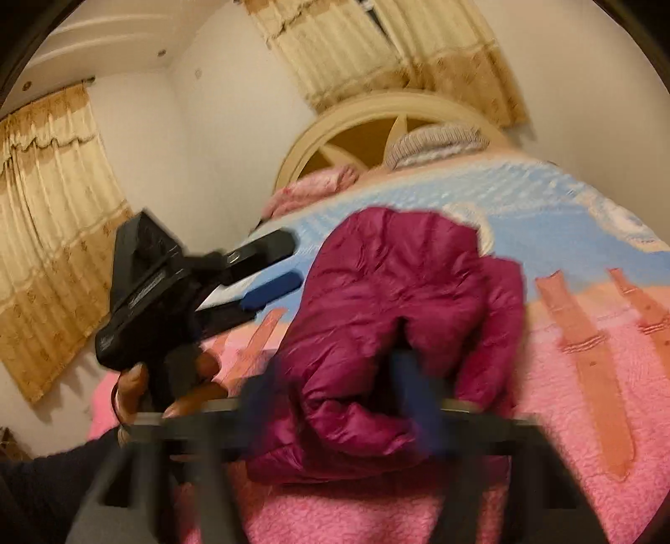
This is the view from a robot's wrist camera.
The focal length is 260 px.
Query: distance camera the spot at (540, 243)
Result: 30.8 centimeters
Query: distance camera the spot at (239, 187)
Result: 204.6 centimeters
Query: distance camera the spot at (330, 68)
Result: 127.3 centimeters
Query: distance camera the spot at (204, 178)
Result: 196.0 centimeters
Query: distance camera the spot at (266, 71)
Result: 137.9 centimeters
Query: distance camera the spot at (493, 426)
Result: 6.1 centimeters
